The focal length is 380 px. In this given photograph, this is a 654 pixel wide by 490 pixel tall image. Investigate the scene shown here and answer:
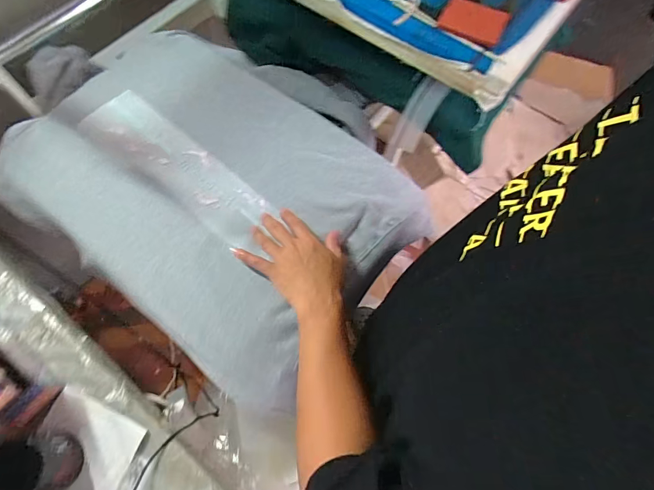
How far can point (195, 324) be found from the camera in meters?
0.50

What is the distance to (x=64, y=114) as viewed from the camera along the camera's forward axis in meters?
0.64

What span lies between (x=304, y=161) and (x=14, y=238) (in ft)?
2.59

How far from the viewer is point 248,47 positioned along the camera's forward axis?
30.89 inches

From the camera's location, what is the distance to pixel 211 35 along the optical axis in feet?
3.38

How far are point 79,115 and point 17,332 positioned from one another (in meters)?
0.39

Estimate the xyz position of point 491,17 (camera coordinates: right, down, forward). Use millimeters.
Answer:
(261, -364, 605)

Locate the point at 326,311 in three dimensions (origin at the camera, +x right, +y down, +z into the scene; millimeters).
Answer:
(-2, 78, 446)

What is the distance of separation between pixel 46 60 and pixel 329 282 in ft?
2.32

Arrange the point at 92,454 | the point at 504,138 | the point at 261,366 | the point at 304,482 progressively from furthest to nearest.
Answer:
1. the point at 504,138
2. the point at 92,454
3. the point at 261,366
4. the point at 304,482

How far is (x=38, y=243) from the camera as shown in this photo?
0.92 meters

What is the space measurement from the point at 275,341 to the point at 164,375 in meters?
1.01

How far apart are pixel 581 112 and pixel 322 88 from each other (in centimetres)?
165.9

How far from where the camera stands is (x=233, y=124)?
0.63 metres

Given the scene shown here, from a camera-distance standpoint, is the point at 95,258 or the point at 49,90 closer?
the point at 95,258

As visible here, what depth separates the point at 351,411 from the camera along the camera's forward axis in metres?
0.36

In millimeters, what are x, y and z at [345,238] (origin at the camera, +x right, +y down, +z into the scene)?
(27, -11, 572)

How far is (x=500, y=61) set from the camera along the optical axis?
0.56 metres

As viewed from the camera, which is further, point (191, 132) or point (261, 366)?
point (191, 132)

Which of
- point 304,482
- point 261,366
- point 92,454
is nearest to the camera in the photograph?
point 304,482

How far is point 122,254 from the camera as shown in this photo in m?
0.53

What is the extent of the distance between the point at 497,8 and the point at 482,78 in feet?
0.50

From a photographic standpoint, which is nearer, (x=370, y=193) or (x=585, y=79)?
(x=370, y=193)
